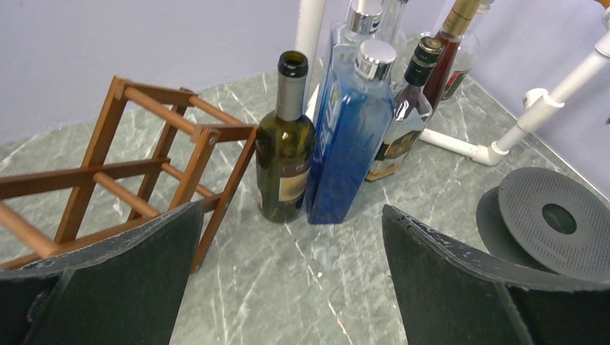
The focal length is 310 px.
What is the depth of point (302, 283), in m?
0.46
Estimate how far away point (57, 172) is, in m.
0.31
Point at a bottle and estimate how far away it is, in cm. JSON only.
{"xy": [291, 210], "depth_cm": 47.1}
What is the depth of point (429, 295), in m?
0.09
